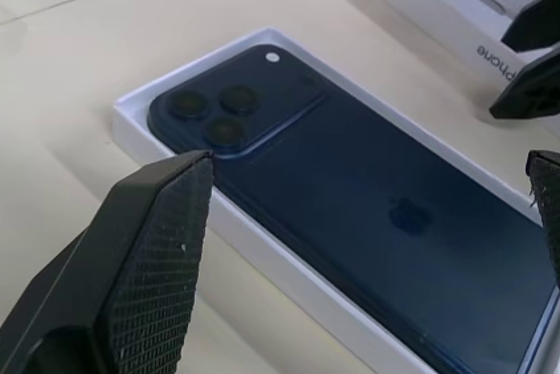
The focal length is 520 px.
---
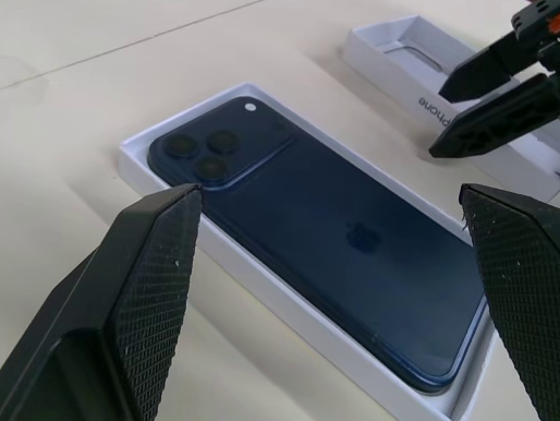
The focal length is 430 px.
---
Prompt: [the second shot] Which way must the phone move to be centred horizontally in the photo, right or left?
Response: Left.

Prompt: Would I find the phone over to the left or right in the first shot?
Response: Right.

